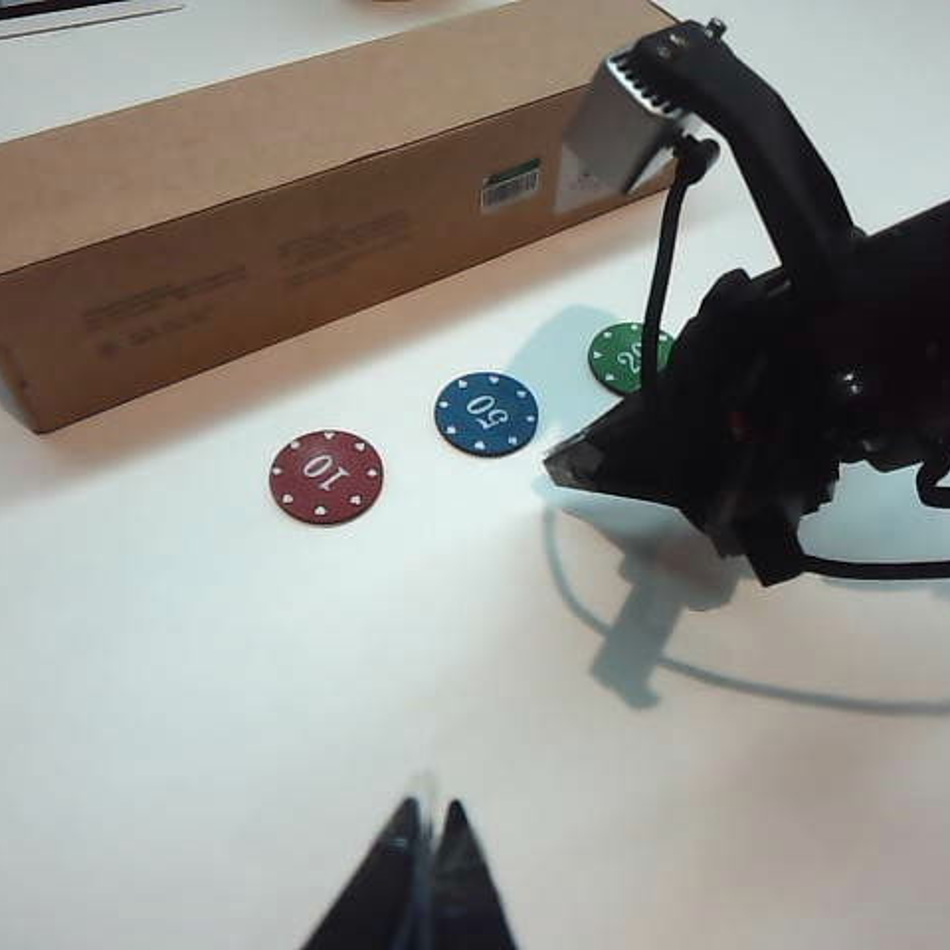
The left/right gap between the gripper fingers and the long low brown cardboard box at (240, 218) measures 8.4 centimetres to the left.
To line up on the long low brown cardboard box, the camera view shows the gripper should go up.
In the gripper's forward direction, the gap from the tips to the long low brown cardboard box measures 23.5 centimetres.
